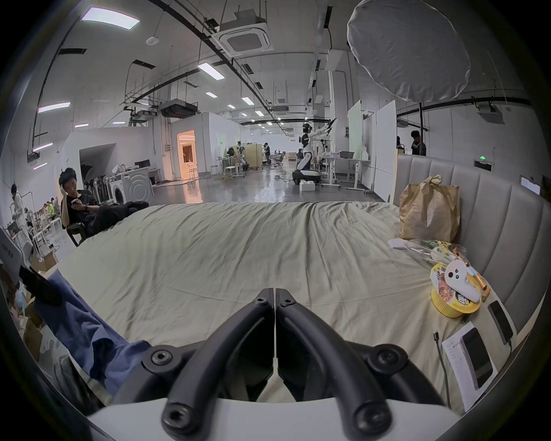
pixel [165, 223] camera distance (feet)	2.5
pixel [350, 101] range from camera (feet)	14.4
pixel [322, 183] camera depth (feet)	12.9
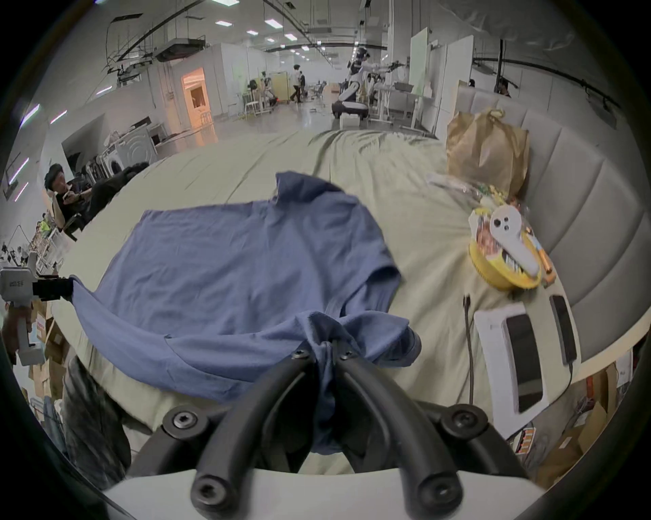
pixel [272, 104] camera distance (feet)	15.7
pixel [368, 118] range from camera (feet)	9.9
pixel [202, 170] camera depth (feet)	1.9
